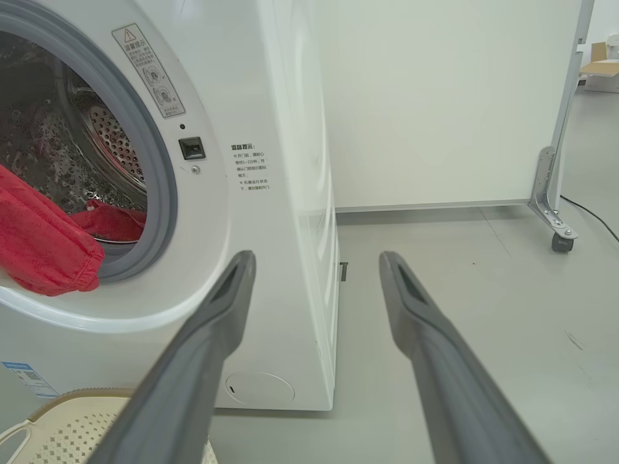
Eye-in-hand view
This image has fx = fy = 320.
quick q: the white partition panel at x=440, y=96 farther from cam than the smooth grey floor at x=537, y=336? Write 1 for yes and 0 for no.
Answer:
1
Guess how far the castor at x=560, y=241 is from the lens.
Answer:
Approx. 81.7cm
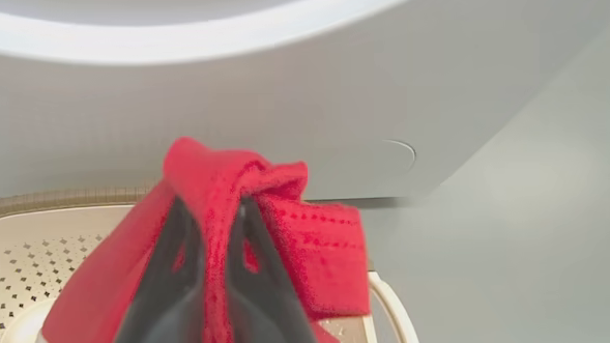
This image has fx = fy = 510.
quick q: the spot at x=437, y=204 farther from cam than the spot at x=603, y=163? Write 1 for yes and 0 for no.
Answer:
0
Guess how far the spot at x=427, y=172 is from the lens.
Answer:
Approx. 48.3cm
